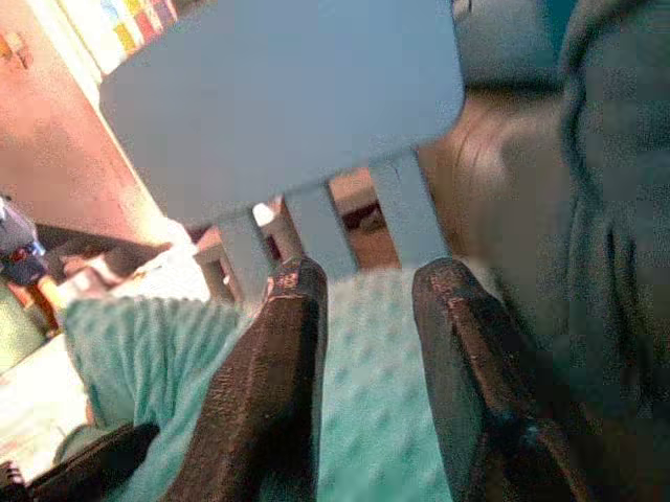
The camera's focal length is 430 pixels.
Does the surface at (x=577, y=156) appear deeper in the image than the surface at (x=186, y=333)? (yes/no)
no

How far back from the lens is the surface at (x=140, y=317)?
around 34.3 centimetres

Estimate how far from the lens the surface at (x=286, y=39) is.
around 37.4 centimetres

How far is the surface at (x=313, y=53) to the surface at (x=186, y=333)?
around 26.2 centimetres

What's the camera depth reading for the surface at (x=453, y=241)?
around 42.8 centimetres

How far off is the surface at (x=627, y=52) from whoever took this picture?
around 14.2 centimetres

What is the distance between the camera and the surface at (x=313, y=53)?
around 37.3 centimetres

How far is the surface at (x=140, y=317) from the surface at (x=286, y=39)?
around 27.1 centimetres

